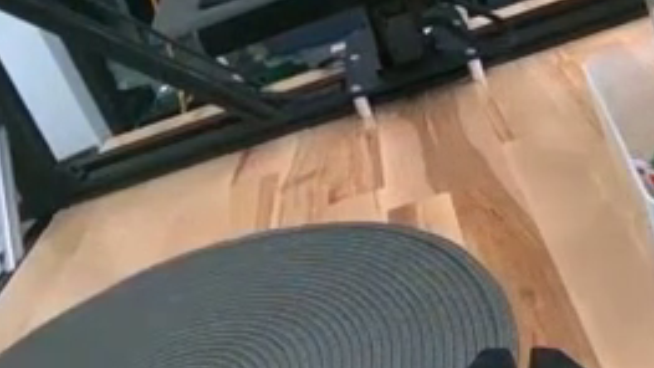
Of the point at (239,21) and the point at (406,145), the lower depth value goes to the point at (406,145).
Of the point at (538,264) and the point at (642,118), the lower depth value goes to the point at (538,264).
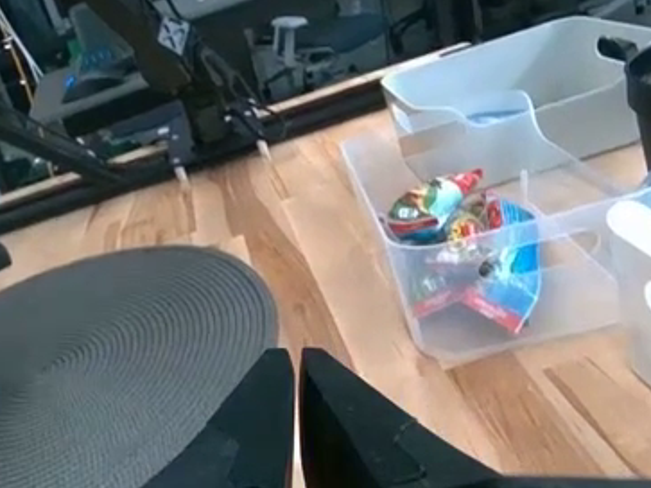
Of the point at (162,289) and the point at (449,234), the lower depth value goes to the point at (449,234).
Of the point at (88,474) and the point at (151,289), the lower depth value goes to the point at (88,474).
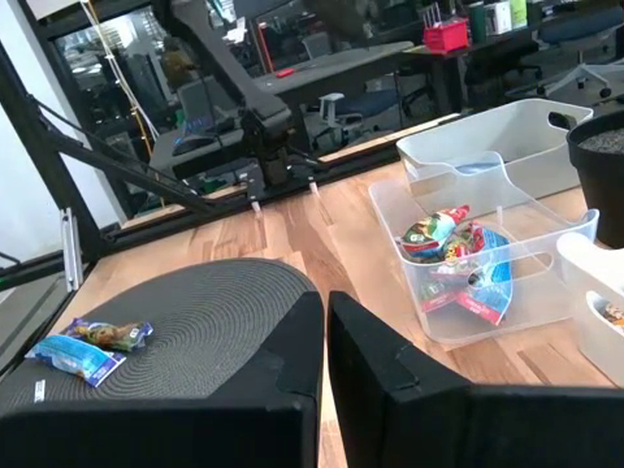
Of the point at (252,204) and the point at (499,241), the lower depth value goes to the point at (499,241).
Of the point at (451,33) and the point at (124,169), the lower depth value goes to the point at (124,169).
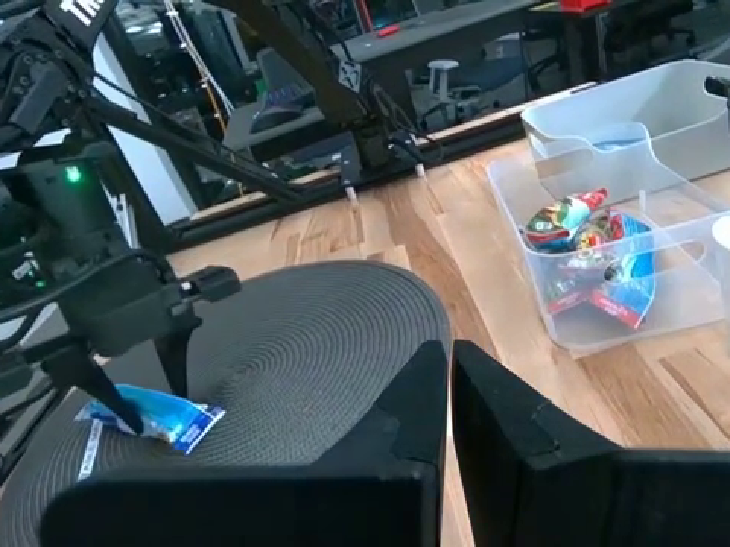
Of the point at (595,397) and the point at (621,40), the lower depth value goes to the point at (595,397).
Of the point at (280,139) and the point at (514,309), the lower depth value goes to the point at (514,309).
